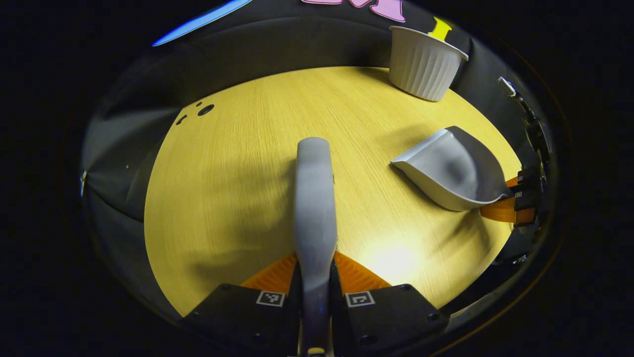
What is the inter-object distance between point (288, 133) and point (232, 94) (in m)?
0.253

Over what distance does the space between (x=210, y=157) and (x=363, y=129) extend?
0.794 ft

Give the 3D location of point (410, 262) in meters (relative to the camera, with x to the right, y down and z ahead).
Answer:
(0.104, 0.102, 0.131)

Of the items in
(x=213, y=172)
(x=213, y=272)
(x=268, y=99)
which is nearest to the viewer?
(x=213, y=272)

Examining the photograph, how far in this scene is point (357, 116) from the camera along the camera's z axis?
0.232 m

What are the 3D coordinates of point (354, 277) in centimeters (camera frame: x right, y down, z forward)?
(2.8, 7.8, 9.2)

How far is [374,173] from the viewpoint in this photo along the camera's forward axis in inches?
7.20

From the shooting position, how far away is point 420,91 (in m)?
0.247

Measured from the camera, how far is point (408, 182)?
176 millimetres

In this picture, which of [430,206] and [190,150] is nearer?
[430,206]

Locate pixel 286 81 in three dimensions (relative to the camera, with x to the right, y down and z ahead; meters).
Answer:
(-0.073, -0.275, 0.306)

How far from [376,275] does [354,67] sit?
1.777 feet

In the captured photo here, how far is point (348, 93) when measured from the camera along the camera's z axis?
268 mm

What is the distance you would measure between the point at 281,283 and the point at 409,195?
0.170m

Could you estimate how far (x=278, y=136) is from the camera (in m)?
0.217

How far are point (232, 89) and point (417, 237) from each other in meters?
0.520

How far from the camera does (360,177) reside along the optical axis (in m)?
0.182

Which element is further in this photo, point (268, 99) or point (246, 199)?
point (268, 99)

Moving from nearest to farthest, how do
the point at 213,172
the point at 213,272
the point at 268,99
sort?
1. the point at 213,272
2. the point at 213,172
3. the point at 268,99

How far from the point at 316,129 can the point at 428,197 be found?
0.189 metres

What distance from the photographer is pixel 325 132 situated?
21.9 centimetres

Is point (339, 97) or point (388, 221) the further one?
point (339, 97)

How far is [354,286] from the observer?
0.081 meters
